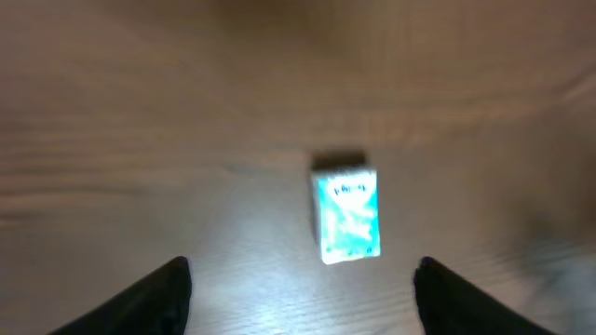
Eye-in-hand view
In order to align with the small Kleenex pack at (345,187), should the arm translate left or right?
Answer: Right
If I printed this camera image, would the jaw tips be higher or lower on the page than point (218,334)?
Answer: Higher
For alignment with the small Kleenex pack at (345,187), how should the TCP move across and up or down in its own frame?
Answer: 1.5 inches to the right / 2.0 inches down
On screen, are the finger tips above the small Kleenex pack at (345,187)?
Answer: No
